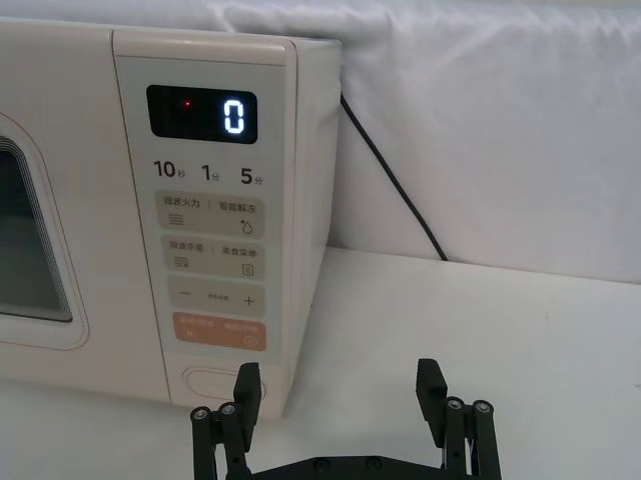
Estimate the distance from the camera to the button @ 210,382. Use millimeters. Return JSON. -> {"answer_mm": 265}
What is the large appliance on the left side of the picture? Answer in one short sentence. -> It is a microwave oven.
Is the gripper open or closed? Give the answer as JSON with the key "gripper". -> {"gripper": "open"}
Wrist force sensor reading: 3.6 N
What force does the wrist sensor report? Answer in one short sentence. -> The wrist sensor reports a force of 3.6 N.
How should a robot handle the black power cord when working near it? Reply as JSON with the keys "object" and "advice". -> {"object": "black power cord", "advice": "Avoid pulling, pinching or snagging it."}
